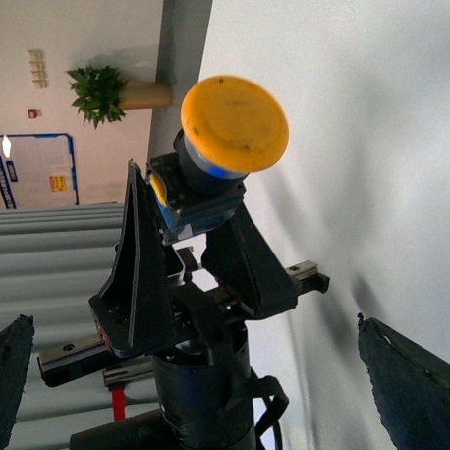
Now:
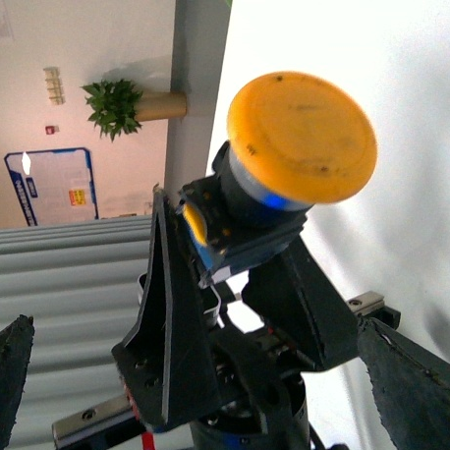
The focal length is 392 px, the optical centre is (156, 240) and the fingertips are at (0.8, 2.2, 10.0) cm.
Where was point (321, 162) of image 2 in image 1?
[245, 142]
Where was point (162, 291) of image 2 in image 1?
[132, 248]
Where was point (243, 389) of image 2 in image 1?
[195, 330]
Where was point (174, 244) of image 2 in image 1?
[143, 207]
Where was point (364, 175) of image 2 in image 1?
[276, 153]
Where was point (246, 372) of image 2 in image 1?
[198, 316]
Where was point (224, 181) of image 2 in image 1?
[181, 156]
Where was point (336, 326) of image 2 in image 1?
[272, 281]
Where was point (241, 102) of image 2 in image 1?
[191, 97]
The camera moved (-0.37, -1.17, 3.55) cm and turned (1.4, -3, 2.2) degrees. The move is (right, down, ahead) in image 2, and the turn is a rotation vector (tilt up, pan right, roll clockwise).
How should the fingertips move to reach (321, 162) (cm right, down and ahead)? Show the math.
In image 1: (245, 142)
Lens distortion: small
Corrected for the turn = (245, 142) rotated by (-1.4, 3, -2.2) degrees = (263, 147)
Parallax in x = 263 - 321 = -58 px
Pixels from centre = 263 - 156 = 107 px
Depth = (focal length * move right - pixels from centre * move ahead) / parallax = (392 * (-0.37) - 107 * 3.55) / (-58) = (-145.04 - 379.85) / (-58) = -524.89 / (-58) = 9.0 cm
Right of the camera = (x - centre x) * depth / focal length = (321 - 156) * 9.0 / 392 = 3.8 cm
Down from the camera = (y - centre y) * depth / focal length = (162 - 240) * 9.0 / 392 = -1.8 cm
From the fingertips = (right, down, depth) - fingertips = (3.8, -1.8, 9.0) - (0.8, 2.2, 10.0) = (3.0, -4.0, -1.0) cm
If I closed now, would that point be between the fingertips? no
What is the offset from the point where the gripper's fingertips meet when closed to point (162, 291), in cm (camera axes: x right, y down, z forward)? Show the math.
In image 1: (132, 248)
Lens distortion: small
Corrected for the turn = (132, 248) rotated by (-1.4, 3, -2.2) degrees = (153, 258)
Parallax in y = 258 - 291 = -33 px
Pixels from centre = 258 - 240 = 18 px
Depth = (focal length * move down - pixels from centre * move ahead) / parallax = (392 * (-1.17) - 18 * 3.55) / (-33) = (-458.64 - 63.9) / (-33) = -522.54 / (-33) = 15.8 cm
Right of the camera = (x - centre x) * depth / focal length = (162 - 156) * 15.8 / 392 = 0.2 cm
Down from the camera = (y - centre y) * depth / focal length = (291 - 240) * 15.8 / 392 = 2.1 cm
From the fingertips = (right, down, depth) - fingertips = (0.2, 2.1, 15.8) - (0.8, 2.2, 10.0) = (-0.6, -0.1, 5.8) cm
If I closed now, would that point be between the fingertips? no
